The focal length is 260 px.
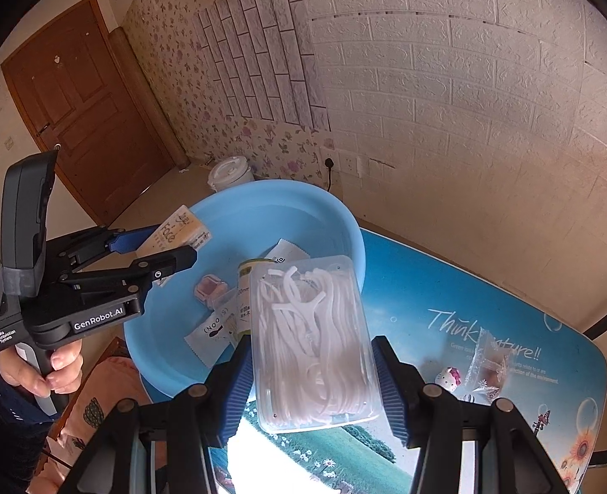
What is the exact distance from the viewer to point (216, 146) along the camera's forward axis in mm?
1532

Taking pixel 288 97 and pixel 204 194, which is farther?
pixel 204 194

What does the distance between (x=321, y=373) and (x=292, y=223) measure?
237 millimetres

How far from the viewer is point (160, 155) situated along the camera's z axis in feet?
6.549

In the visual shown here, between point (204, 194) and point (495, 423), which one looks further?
point (204, 194)

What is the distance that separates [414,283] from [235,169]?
118.4 cm

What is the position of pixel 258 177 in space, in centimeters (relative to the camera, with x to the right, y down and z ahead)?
(-26.1, -40.8, 144.5)

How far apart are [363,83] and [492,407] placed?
0.763m

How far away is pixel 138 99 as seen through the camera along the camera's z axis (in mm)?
1554

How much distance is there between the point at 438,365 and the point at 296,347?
0.631ft

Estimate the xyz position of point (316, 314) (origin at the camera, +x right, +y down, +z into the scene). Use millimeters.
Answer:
(6, 31, 117)

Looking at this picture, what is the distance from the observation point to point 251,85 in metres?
0.903

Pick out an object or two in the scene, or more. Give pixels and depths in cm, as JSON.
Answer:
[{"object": "floss box", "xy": [313, 346], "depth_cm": 10.9}]

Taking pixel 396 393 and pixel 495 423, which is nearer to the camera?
pixel 495 423

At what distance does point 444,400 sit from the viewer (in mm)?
62

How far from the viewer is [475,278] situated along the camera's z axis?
270 mm

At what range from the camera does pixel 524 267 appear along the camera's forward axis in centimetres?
58.0

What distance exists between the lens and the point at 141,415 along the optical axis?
5.9 centimetres
